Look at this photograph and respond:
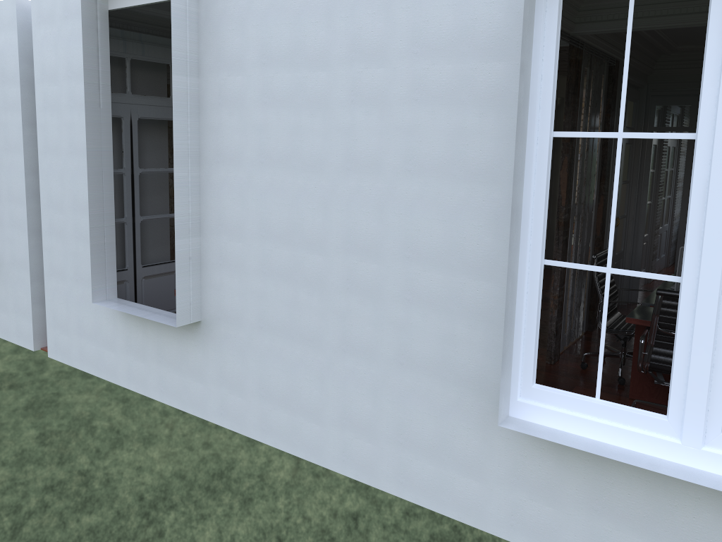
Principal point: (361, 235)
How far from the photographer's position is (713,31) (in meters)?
2.24

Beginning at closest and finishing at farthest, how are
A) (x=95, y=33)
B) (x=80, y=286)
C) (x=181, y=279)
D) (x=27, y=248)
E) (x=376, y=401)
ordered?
(x=376, y=401), (x=181, y=279), (x=95, y=33), (x=80, y=286), (x=27, y=248)

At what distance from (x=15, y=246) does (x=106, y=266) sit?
1.49m

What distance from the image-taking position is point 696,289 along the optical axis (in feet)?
7.74

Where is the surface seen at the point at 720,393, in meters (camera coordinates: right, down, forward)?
(1.36, 0.59, 2.35)

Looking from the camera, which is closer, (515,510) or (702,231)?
(702,231)

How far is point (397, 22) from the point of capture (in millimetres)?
3113

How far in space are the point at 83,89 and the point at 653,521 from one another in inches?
179

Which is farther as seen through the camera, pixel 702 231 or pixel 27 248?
pixel 27 248

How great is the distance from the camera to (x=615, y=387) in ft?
16.6

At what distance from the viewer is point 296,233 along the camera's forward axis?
143 inches

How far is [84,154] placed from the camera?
4794 mm

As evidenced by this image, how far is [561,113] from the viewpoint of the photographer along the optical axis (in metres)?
9.62

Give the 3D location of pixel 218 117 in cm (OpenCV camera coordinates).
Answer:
(-89, -74, 391)

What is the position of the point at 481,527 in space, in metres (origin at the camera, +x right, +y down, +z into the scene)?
(0.60, 1.46, 3.14)

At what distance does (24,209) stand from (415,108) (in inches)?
155

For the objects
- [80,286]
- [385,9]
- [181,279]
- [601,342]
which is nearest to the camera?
[601,342]

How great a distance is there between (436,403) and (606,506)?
0.90m

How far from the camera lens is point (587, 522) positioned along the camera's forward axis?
111 inches

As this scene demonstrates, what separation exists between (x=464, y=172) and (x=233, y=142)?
1576 mm

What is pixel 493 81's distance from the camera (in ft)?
9.38

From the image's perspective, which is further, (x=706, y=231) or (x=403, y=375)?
(x=403, y=375)

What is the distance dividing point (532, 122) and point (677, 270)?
256 centimetres
